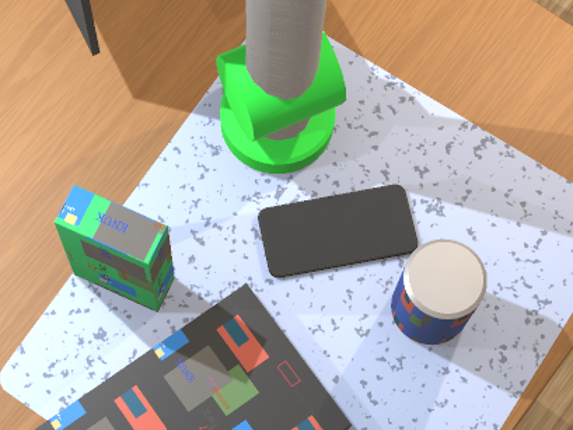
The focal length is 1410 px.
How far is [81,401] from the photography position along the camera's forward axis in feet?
4.298

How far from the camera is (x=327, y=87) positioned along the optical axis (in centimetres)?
129.4

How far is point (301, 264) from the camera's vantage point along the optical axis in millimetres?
1370

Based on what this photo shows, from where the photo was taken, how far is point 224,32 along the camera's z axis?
1453mm

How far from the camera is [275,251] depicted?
1.373m

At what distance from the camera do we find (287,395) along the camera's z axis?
1320 millimetres

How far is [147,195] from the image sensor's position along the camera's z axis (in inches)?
54.88

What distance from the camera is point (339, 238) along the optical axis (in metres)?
1.379

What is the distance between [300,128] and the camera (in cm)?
137.2
